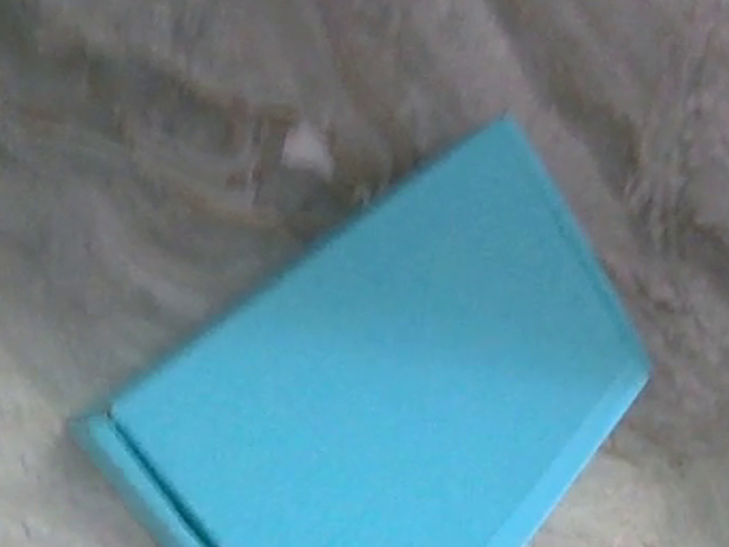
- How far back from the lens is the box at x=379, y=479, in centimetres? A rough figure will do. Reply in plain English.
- 27 cm, roughly.
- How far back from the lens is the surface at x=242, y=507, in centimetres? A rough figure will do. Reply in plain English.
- 24 cm, roughly.
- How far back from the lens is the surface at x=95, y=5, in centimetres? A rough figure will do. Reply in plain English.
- 28 cm, roughly.
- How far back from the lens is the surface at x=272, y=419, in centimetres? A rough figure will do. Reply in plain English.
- 25 cm, roughly.
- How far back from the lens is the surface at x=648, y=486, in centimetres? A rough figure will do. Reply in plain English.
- 38 cm, roughly.
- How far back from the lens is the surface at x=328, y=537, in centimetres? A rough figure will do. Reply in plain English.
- 25 cm, roughly.
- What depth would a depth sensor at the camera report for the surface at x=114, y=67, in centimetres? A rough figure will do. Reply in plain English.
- I'd say 28 cm.
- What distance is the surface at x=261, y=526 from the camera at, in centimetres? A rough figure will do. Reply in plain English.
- 24 cm.
